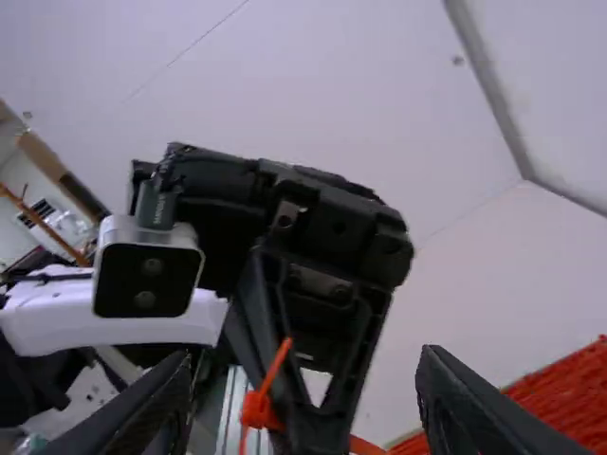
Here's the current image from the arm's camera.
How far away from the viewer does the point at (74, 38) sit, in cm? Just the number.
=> 64.3
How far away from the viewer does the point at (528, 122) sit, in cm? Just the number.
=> 71.0
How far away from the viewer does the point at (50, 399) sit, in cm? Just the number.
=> 31.5
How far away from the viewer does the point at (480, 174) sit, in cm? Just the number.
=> 80.5
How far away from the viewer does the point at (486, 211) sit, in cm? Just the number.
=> 80.6
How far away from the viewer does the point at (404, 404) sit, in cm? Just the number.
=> 56.1
